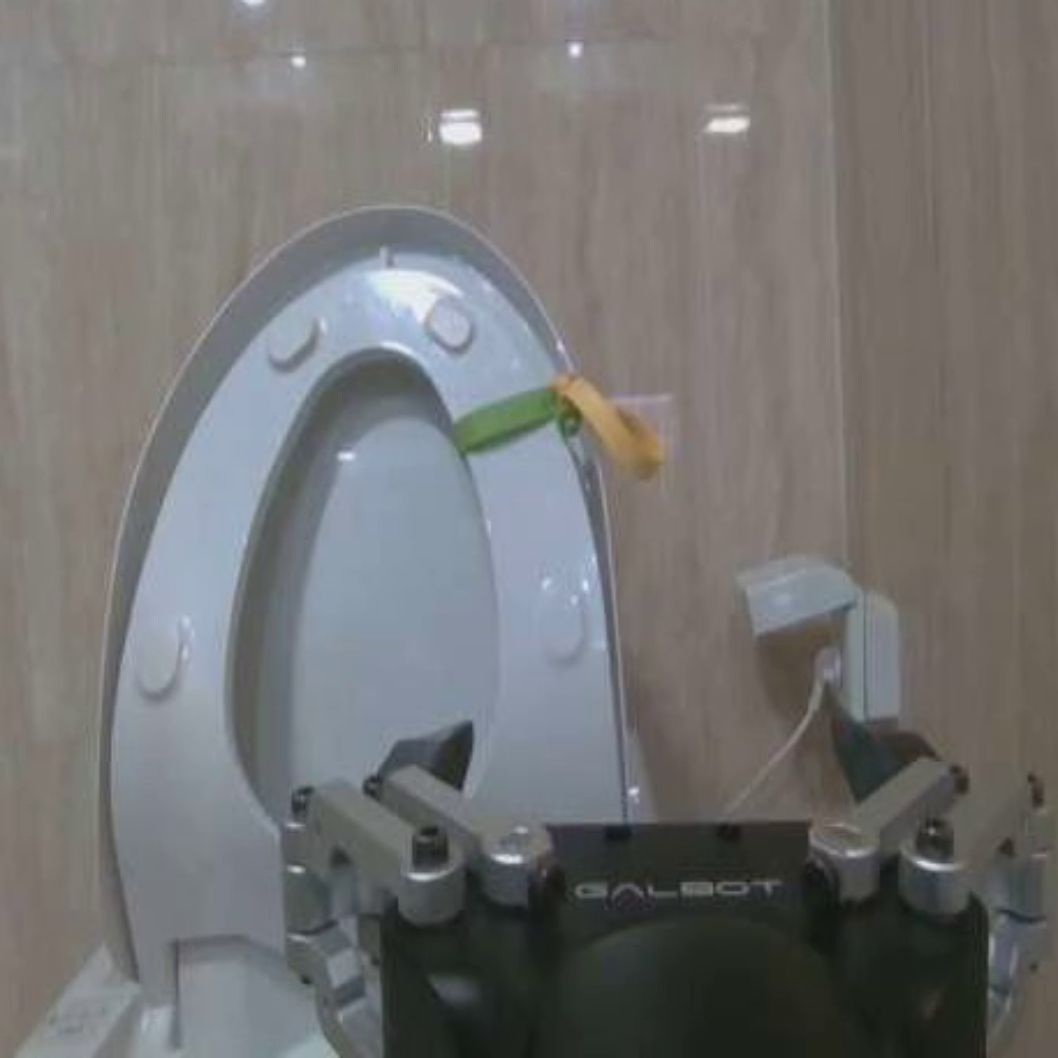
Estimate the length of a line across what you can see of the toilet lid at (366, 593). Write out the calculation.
Physical size ≈ 37.8 cm
Edges: (108, 618), (608, 571)
Size in pixels = √((608 - 108)² + (618 - 571)²) = 502 px
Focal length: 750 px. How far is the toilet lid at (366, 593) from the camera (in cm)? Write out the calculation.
Distance from the camera = focal length × physical size / size in pixels = 750 × 37.8 / 502 = 56.5 cm
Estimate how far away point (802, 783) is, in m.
0.921
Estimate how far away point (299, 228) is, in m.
0.882
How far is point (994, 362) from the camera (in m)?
0.581
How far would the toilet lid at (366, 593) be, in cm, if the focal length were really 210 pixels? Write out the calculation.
Distance from the camera = focal length × physical size / size in pixels = 210 × 37.8 / 502 = 15.8 cm
